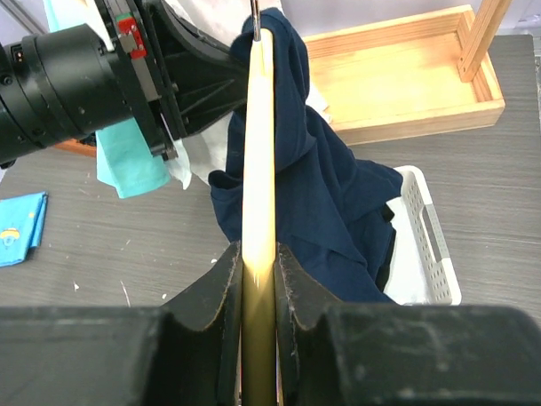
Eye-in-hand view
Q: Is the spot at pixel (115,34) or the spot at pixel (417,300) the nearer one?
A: The spot at pixel (115,34) is closer.
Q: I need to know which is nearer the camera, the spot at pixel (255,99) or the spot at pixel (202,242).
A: That's the spot at pixel (255,99).
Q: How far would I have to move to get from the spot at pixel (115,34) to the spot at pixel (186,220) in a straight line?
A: Around 20 inches, point to point.
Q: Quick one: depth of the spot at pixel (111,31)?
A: Roughly 6 inches from the viewpoint.
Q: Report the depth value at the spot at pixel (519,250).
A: 20 inches or so.
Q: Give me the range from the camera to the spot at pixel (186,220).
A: Roughly 26 inches from the viewpoint.
